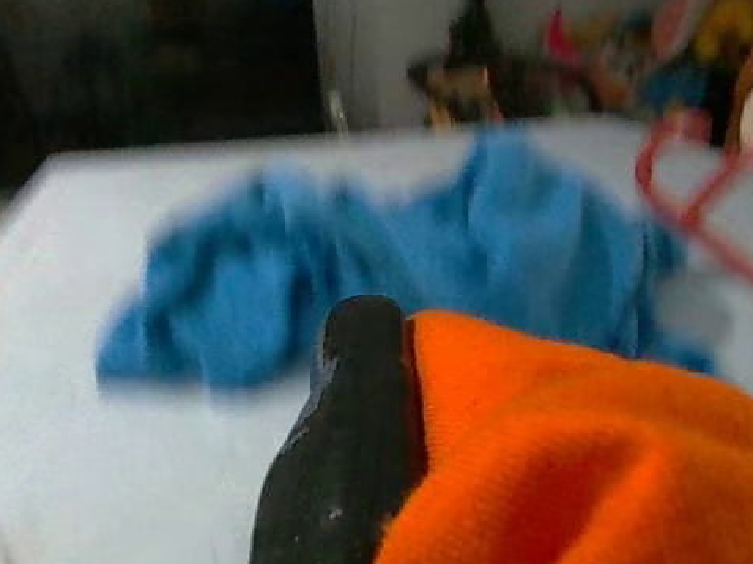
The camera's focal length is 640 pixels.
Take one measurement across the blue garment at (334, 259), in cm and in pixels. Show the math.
Actual size ≈ 32.4 cm
Edge pixels: (146, 267), (681, 247)
Size in pixels = √((681 − 146)² + (267 − 247)²) = 535 px
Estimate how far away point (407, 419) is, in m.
0.064
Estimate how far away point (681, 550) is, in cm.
6.1
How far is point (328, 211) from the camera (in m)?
0.325
